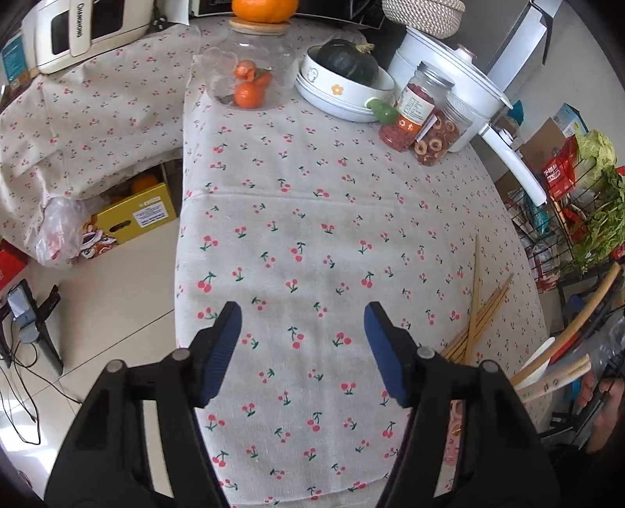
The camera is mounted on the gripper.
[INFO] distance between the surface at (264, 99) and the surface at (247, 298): 270 mm.
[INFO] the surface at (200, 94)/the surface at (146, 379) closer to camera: The surface at (146, 379).
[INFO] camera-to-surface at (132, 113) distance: 294 mm.
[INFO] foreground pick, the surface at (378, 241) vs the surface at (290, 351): The surface at (290, 351).
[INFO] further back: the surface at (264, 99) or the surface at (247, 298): The surface at (264, 99).
